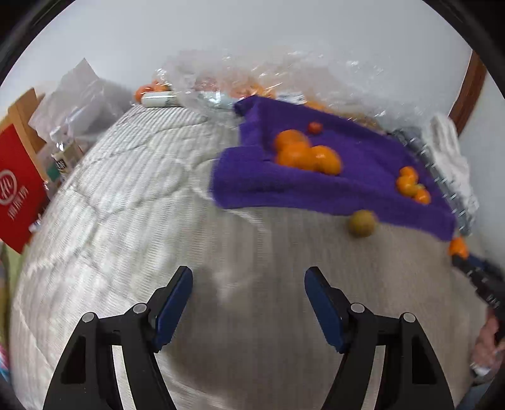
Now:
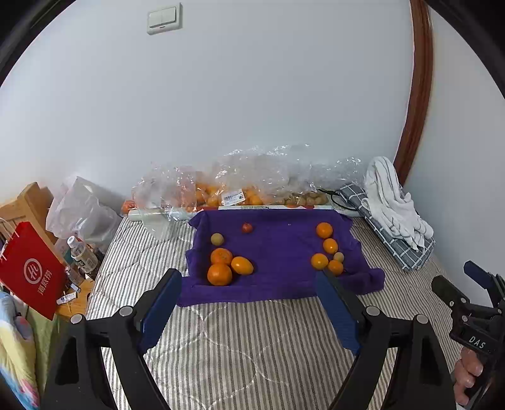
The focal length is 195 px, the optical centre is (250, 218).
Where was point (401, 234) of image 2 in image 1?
[460, 192]
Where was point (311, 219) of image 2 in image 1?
[381, 144]
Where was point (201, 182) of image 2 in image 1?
[249, 76]
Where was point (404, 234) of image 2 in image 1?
[462, 193]
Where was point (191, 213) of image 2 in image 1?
[238, 98]
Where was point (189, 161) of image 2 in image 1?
[236, 54]
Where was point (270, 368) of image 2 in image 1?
hidden
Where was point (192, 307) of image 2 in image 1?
[243, 211]
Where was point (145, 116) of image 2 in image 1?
out of view
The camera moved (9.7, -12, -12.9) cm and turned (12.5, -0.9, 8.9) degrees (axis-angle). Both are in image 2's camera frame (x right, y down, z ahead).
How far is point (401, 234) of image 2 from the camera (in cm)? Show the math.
In image 1: (460, 192)
Lens distortion: too large to triangulate
Estimated depth ≈ 37.8 cm
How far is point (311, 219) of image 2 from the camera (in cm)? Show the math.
In image 1: (381, 144)
Lens distortion: too large to triangulate
Estimated depth ≈ 45.9 cm
